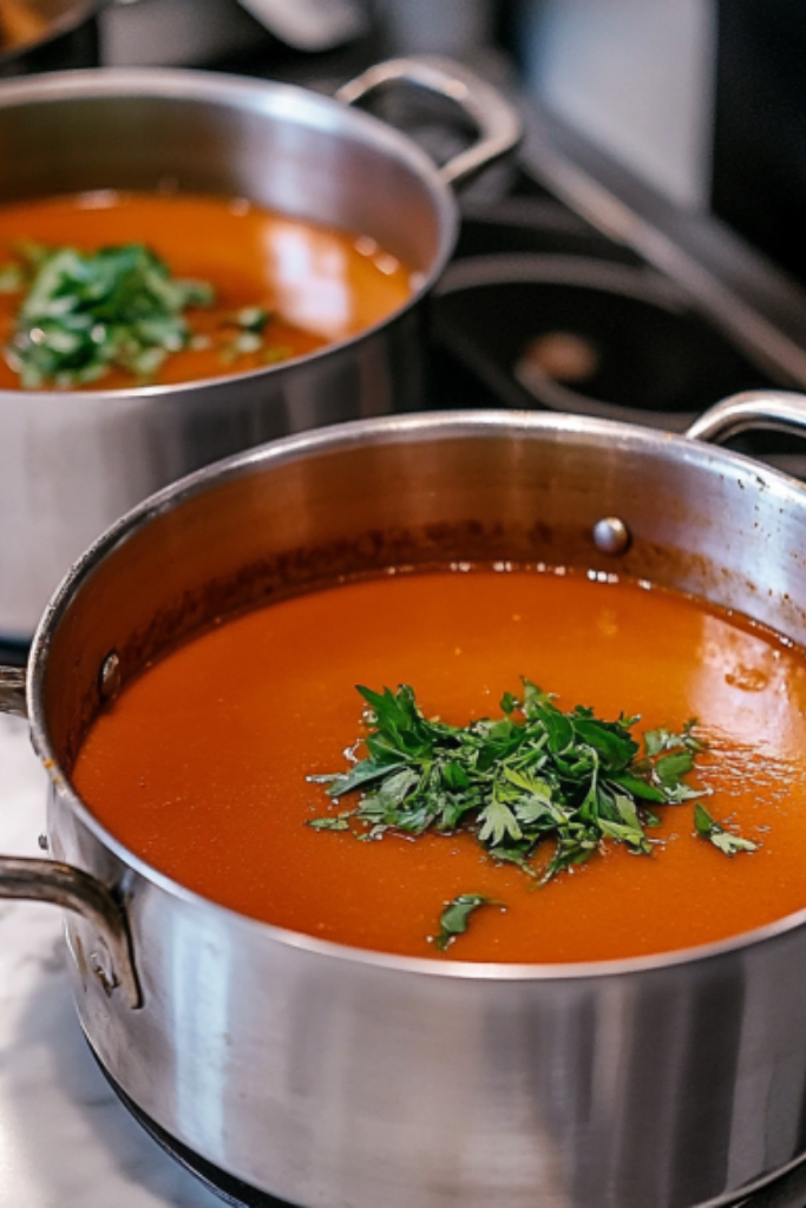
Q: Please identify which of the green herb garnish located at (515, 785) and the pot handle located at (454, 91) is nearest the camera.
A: The green herb garnish sits closer.
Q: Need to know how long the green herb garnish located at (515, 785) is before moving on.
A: I'd guess 4.5 in.
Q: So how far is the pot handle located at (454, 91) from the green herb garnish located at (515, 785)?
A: They're about 13.6 in apart.
